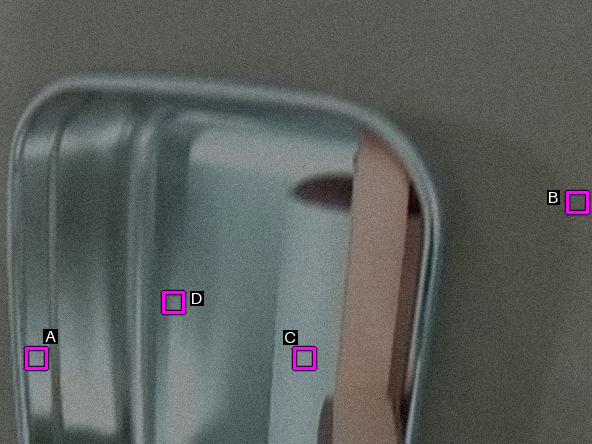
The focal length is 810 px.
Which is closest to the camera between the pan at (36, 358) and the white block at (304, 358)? white block
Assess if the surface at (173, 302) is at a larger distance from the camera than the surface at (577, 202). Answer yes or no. Yes
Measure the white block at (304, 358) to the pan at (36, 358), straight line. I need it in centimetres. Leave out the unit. 9.5
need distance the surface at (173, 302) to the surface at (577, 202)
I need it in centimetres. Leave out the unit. 14.2
